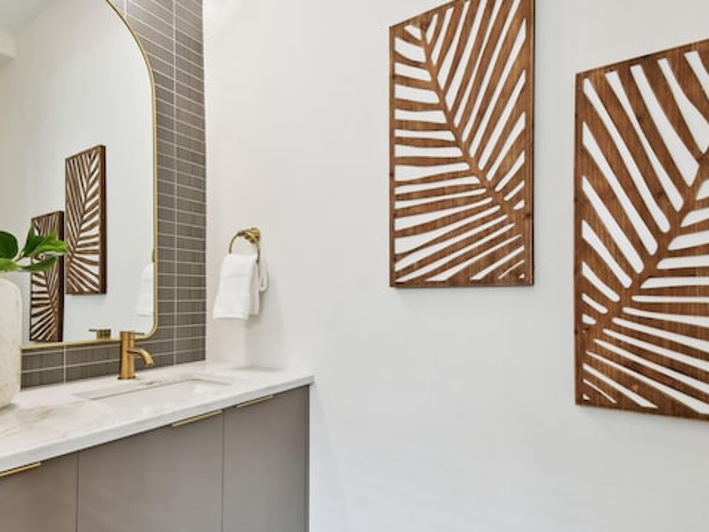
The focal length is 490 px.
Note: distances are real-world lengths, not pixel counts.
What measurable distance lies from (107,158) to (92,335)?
618mm

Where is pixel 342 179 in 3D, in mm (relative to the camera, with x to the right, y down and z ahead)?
(-43, -297, 1673)

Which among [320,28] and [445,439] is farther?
[320,28]

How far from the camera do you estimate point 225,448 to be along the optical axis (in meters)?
1.38

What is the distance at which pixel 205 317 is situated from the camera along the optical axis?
203cm

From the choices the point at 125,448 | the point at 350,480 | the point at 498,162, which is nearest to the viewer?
the point at 125,448

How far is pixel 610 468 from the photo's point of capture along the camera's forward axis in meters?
1.24

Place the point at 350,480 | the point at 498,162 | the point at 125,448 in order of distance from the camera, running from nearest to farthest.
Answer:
the point at 125,448 < the point at 498,162 < the point at 350,480

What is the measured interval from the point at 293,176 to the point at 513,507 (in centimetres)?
126

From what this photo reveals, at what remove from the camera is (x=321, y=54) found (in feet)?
5.68

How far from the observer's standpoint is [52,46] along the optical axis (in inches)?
59.8

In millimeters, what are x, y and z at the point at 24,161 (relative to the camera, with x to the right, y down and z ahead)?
(-990, -314, 1422)

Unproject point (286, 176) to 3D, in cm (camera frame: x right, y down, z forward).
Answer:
(-26, -33, 180)

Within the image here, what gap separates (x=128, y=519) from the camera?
1.12m

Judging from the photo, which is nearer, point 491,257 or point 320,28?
point 491,257

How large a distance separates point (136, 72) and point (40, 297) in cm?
89

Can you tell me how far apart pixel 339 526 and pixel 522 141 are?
1.35m

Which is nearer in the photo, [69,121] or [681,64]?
[681,64]

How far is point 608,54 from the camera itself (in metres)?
1.25

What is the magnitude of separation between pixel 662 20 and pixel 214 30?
5.29ft

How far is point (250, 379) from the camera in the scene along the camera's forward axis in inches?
63.1

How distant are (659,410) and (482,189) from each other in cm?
69

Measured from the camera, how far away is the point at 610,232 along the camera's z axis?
1229 mm
